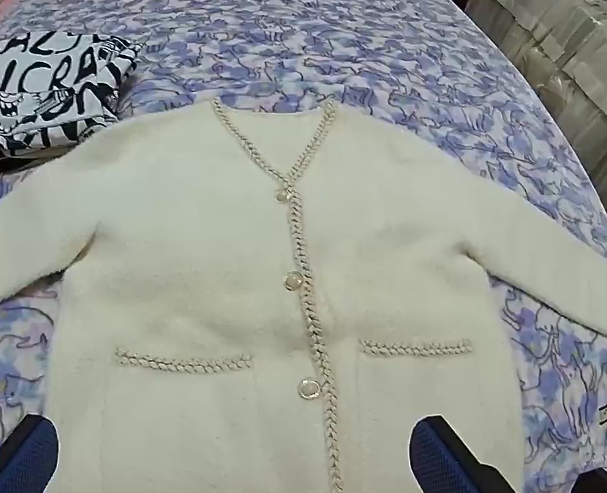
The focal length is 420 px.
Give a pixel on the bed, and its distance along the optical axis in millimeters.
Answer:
(300, 16), 949 millimeters

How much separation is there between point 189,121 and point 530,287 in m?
0.56

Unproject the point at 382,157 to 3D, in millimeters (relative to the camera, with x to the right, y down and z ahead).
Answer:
(125, -140, 645)

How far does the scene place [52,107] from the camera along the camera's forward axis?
545 mm

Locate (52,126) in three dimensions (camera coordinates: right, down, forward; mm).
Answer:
(-359, -191, 527)

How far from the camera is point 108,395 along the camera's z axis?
0.38 m

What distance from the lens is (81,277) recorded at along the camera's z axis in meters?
0.45

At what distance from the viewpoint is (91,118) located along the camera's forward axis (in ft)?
1.78

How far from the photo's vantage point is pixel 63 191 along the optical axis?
1.659 feet

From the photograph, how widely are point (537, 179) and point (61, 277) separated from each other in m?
0.81

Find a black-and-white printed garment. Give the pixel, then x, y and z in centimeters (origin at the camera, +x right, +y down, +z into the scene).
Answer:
(41, 101), at (-40.6, -25.0, 55.7)

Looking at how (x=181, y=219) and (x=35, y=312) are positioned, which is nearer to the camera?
(x=35, y=312)

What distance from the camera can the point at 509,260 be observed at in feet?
1.88

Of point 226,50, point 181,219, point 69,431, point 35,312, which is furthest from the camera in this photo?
point 226,50

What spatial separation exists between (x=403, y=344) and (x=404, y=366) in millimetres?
27

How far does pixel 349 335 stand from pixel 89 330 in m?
0.29

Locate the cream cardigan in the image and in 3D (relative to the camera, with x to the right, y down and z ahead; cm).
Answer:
(232,275), at (-8.3, 3.4, 48.5)

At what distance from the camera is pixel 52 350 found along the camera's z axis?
0.38m

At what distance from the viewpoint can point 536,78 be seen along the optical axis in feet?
4.52

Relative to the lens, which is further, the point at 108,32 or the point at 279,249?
the point at 108,32
